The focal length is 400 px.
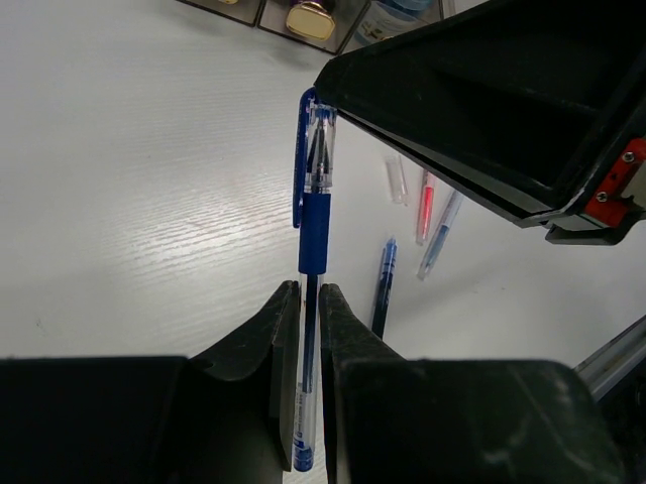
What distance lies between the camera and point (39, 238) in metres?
0.23

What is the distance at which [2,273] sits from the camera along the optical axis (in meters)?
0.22

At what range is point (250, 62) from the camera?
1.083 feet

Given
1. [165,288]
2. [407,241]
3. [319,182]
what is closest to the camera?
[319,182]

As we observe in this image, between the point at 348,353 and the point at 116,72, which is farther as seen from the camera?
the point at 116,72

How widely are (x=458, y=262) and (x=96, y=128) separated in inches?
11.94

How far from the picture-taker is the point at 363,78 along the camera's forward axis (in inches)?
4.78

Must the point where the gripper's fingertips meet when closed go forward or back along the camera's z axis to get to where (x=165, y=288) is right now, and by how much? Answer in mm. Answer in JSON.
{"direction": "forward", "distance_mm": 100}

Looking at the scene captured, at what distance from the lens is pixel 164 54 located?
0.981 feet

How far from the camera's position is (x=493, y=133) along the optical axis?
10.8cm

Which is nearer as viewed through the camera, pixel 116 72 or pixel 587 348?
pixel 116 72

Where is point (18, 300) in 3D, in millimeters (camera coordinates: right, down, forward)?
(-170, 29, 216)

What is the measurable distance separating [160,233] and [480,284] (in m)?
0.27

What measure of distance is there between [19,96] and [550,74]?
0.972 feet

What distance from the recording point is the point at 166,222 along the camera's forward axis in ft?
0.86

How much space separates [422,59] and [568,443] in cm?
11.2

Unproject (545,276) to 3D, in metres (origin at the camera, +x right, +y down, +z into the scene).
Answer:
(0.222, 0.029, 0.397)

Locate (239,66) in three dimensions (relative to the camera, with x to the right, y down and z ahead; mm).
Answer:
(-71, -150, 324)

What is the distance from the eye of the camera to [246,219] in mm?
286

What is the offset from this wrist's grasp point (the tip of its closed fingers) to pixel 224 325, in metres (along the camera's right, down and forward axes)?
(-0.060, 0.034, 0.108)

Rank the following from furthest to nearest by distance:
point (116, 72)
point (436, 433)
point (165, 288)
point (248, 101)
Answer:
point (248, 101) > point (116, 72) > point (165, 288) > point (436, 433)

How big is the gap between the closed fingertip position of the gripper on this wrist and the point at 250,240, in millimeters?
143

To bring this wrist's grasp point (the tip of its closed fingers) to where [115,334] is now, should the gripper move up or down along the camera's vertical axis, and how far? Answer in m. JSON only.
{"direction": "down", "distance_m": 0.034}

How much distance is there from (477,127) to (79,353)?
0.760 feet

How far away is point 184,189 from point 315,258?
0.17 metres

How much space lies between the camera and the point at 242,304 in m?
0.27

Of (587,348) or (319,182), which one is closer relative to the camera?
(319,182)
